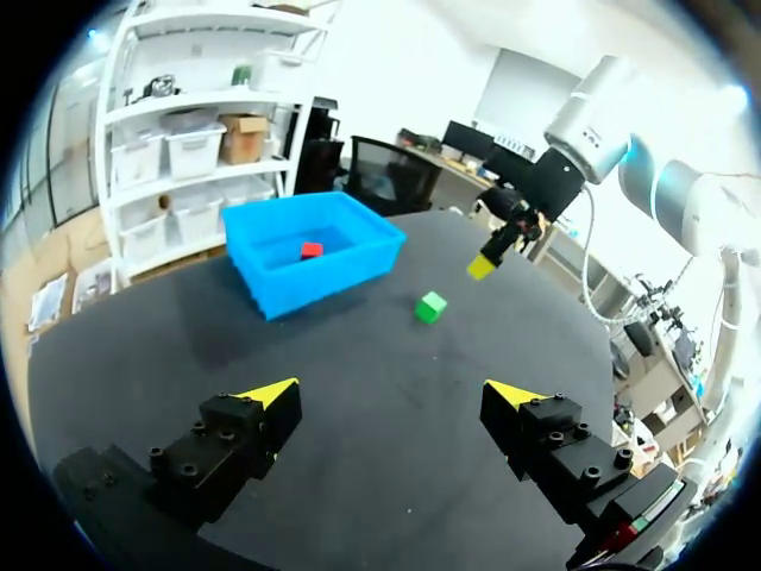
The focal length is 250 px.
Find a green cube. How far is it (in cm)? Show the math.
Location: (431, 307)
Opposite edges: (420, 319), (439, 295)
Apparent span = √((439 − 420)² + (319 − 295)²) = 31 px
Real span ≈ 4.4 cm
Depth = focal length × real span / apparent span = 250 × 4.4 / 31 = 35.5 cm
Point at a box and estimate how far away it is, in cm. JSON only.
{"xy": [280, 287], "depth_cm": 24.7}
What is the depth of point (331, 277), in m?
0.30
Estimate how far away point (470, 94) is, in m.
2.31
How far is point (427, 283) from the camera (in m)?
0.43
